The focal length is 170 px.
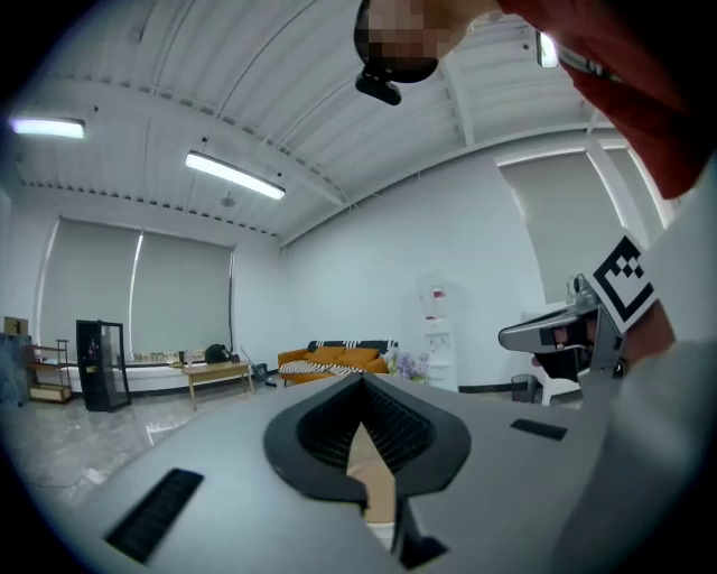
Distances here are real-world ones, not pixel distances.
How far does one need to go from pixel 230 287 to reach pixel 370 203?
9.362ft

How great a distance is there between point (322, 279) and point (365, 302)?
93.3 cm

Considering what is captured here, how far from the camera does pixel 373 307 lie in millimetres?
2269

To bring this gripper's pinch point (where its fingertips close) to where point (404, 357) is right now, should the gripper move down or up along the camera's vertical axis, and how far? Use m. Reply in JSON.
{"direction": "down", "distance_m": 0.590}

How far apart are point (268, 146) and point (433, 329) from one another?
2767 mm

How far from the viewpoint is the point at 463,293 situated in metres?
1.663

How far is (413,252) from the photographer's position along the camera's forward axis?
196.6 cm

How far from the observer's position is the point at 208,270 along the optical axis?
2405 millimetres

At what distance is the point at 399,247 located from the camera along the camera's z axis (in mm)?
2064

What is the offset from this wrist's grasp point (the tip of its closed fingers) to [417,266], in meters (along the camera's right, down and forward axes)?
(0.683, -0.324, 1.836)

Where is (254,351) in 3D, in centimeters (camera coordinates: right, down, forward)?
(-195.2, 117.2, 278.5)

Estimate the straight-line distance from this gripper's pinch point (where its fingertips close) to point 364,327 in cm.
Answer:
228.7

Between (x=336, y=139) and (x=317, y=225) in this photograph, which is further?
(x=317, y=225)

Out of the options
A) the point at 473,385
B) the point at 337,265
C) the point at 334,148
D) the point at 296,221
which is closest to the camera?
the point at 473,385

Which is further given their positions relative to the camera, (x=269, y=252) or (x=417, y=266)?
(x=269, y=252)

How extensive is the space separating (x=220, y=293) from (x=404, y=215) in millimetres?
3286

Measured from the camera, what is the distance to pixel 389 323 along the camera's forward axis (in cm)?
213.6

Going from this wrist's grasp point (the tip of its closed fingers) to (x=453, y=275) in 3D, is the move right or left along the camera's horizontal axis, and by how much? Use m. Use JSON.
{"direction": "right", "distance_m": 1.023}

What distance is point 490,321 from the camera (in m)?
1.509

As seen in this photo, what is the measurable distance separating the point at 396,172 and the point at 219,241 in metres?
3.211

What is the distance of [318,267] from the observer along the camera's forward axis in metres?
2.871

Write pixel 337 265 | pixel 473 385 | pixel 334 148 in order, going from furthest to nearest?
pixel 337 265, pixel 334 148, pixel 473 385

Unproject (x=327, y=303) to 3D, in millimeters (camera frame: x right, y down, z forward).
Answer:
(-518, 236, 2758)

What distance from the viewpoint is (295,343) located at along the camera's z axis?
331.4 centimetres

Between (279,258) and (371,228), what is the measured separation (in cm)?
222.2

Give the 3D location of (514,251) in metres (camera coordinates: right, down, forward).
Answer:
(1.589, -0.382, 1.354)
